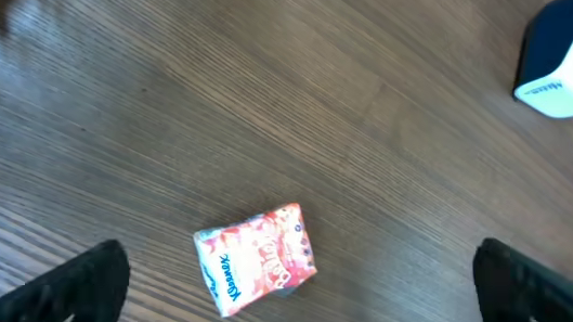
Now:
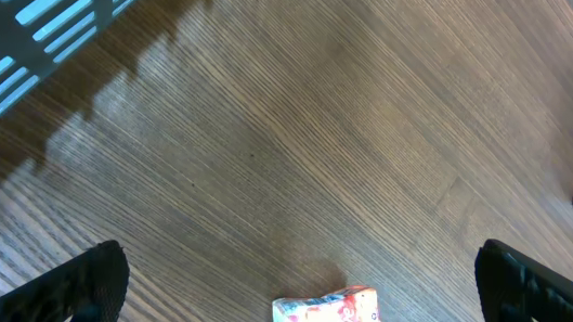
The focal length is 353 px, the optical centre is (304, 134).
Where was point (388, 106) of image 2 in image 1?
[291, 21]
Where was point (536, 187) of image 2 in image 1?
[471, 84]
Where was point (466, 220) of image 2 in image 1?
[398, 127]
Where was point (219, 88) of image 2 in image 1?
[92, 24]
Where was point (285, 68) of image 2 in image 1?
out of view
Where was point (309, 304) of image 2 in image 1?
[227, 226]
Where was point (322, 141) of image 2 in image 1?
[222, 66]
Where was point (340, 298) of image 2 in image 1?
[260, 216]
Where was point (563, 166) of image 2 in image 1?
[498, 60]
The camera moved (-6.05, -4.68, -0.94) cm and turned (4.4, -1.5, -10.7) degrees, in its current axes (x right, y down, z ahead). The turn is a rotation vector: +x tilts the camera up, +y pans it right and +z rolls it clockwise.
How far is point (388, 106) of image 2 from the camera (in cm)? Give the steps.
Match in image 1: (291, 21)
Lens distortion: small
Corrected for the turn = (291, 21) rotated by (-4.4, 1.5, 10.7) degrees = (319, 50)
Parallax in x = 319 - 388 = -69 px
Pixels from centre = 319 - 304 = 15 px
Depth = (focal length · move right - pixels from centre · move ahead) / parallax = (353 · (-6.05) - 15 · (-0.94)) / (-69) = (-2135.65 - (-14.1)) / (-69) = -2121.55 / (-69) = 30.7 cm
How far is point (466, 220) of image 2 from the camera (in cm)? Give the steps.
Match in image 1: (398, 127)
Lens distortion: small
Corrected for the turn = (398, 127) rotated by (-4.4, 1.5, 10.7) degrees = (405, 173)
Parallax in x = 405 - 466 = -61 px
Pixels from centre = 405 - 304 = 101 px
Depth = (focal length · move right - pixels from centre · move ahead) / parallax = (353 · (-6.05) - 101 · (-0.94)) / (-61) = (-2135.65 - (-94.94)) / (-61) = -2040.71 / (-61) = 33.5 cm
